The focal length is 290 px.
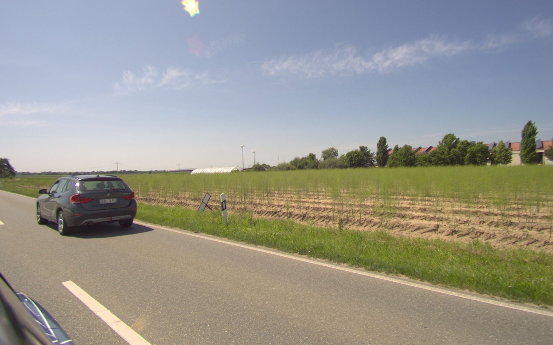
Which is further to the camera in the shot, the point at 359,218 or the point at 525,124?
the point at 525,124

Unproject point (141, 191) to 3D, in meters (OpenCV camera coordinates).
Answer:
(-3.05, 0.41, 6.53)

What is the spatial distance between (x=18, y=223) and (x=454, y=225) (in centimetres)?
1348

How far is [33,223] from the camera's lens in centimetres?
943

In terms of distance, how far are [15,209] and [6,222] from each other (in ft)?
17.5

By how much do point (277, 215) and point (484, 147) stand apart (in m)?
79.8

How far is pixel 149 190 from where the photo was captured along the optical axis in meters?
6.67

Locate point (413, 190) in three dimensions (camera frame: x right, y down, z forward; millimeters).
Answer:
(6516, 843, 13974)

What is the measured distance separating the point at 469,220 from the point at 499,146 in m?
79.9

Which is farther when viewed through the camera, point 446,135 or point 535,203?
point 446,135

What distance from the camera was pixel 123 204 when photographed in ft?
19.9

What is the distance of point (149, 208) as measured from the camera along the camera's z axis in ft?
21.8

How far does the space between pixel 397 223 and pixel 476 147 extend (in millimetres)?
79083

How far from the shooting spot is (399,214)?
409 inches

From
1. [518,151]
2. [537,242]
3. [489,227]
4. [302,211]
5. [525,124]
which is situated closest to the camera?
[537,242]

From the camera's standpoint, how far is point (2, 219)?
10578mm

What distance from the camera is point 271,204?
47.3 feet

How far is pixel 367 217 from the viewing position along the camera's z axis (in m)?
9.16

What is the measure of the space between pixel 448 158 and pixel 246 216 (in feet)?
266

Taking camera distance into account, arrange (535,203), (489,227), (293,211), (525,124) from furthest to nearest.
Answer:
(525,124)
(293,211)
(535,203)
(489,227)

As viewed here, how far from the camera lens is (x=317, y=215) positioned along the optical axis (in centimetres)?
1036

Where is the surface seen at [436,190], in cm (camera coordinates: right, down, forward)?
(627, 69, 1149)

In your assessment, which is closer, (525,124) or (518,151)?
(525,124)
